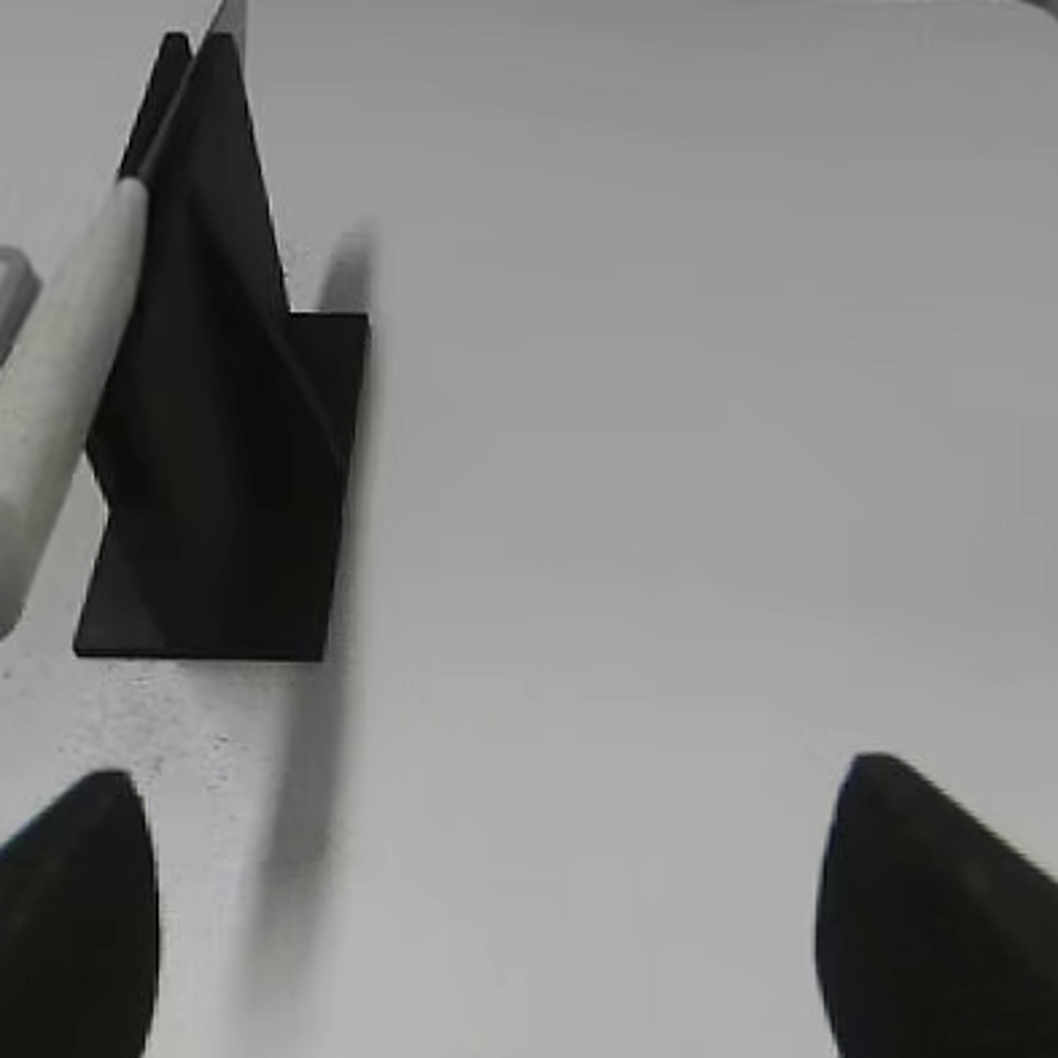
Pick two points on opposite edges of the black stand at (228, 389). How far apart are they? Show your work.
Physical size ≈ 16.9 cm
Edges: (195, 658), (258, 156)
Apparent size = √((258 - 195)² + (658 - 156)²) = 506 px
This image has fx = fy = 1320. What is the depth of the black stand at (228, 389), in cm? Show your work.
Distance = focal length · physical size / apparent size = 1320 · 16.9 / 506 = 44.1 cm
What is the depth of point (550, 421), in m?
0.466
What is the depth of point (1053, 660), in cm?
40.3
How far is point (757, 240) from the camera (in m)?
0.520
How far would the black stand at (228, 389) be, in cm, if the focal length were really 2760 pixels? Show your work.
Distance = focal length · physical size / apparent size = 2760 · 16.9 / 506 = 92.2 cm
